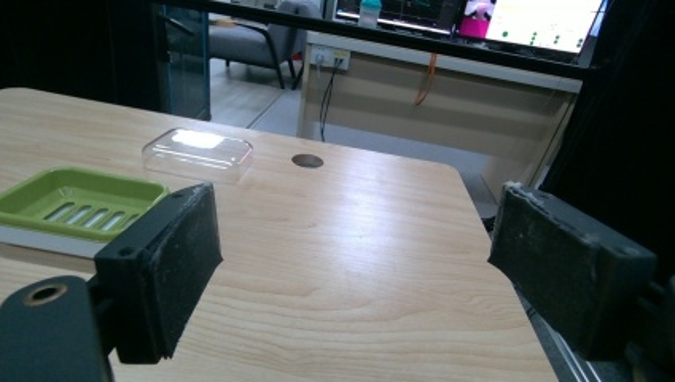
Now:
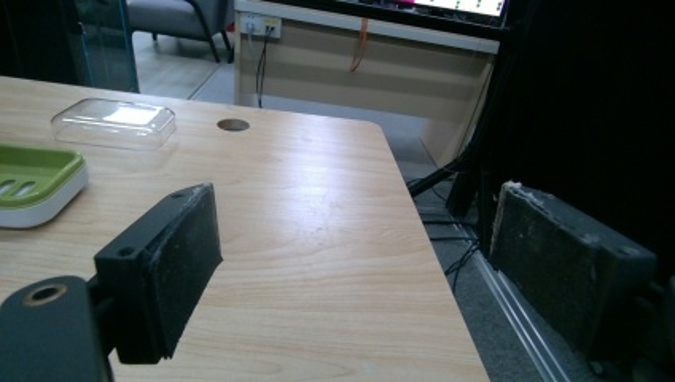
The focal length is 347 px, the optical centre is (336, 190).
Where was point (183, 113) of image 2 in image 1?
[260, 146]
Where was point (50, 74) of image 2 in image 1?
[138, 95]
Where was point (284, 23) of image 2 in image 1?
[352, 55]
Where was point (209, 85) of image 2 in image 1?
[272, 110]
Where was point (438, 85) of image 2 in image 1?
[508, 122]
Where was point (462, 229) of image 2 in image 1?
hidden
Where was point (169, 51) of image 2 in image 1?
[239, 77]
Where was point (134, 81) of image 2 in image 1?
[207, 104]
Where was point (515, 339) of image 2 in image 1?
out of view
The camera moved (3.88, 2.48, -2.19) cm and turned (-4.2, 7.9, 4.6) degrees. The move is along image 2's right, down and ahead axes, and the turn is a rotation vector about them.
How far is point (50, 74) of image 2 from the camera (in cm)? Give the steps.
In image 1: (138, 95)
Lens distortion: small
Corrected for the turn = (138, 95) rotated by (4.2, -7.9, -4.6) degrees = (54, 76)
Disparity in x = 54 - 50 = 4 px, too small to triangulate
Estimated depth: about 148.9 cm
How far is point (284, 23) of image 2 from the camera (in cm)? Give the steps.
In image 1: (352, 55)
Lens distortion: small
Corrected for the turn = (352, 55) rotated by (4.2, -7.9, -4.6) degrees = (291, 25)
Disparity in x = 291 - 284 = 7 px, too small to triangulate
Estimated depth: about 144.8 cm
